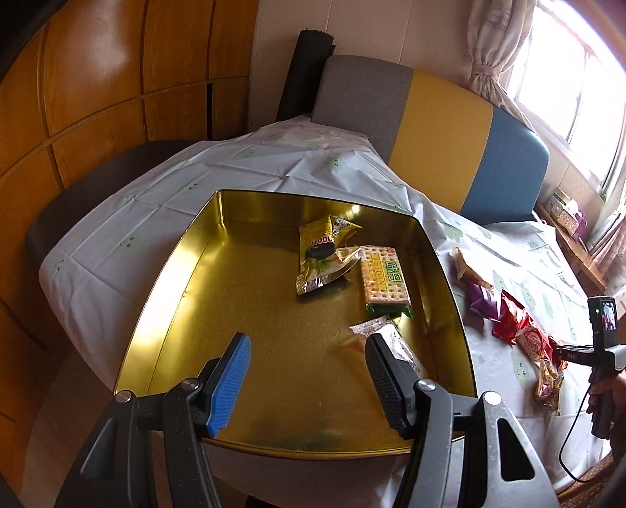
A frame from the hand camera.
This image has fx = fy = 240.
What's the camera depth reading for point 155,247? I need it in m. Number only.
0.272

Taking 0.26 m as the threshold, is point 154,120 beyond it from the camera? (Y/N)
Y.

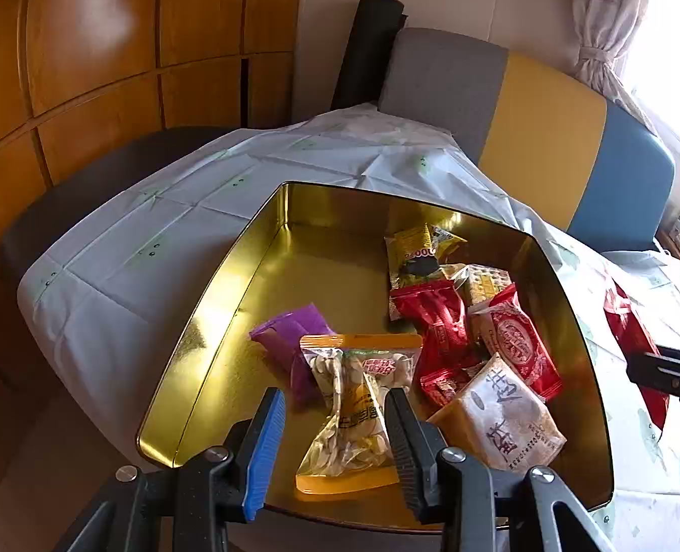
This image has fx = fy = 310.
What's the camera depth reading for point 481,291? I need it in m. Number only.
0.242

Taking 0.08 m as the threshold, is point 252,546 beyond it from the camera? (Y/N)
Y.

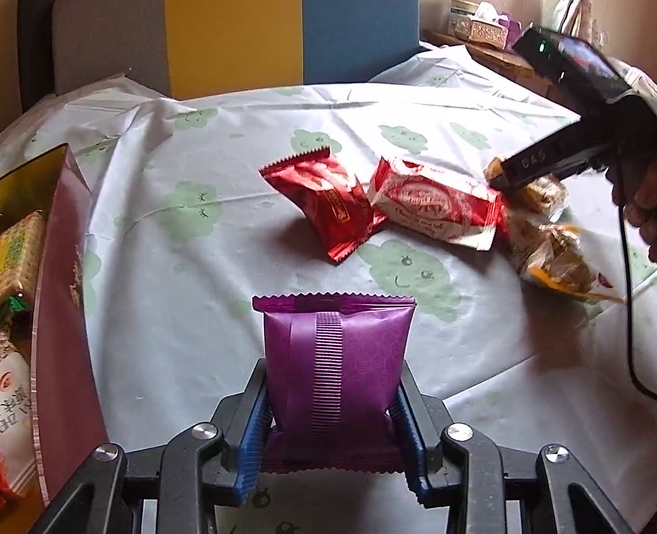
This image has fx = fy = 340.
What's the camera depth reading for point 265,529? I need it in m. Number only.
0.090

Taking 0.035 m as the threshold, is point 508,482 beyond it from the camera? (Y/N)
Y.

